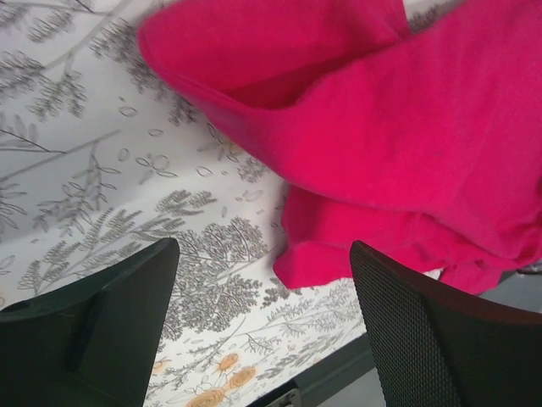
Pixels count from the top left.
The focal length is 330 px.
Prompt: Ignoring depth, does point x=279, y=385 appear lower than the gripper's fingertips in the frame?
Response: yep

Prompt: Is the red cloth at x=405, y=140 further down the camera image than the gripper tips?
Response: nope

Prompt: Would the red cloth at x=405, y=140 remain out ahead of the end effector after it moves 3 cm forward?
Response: yep

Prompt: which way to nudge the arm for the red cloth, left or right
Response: right

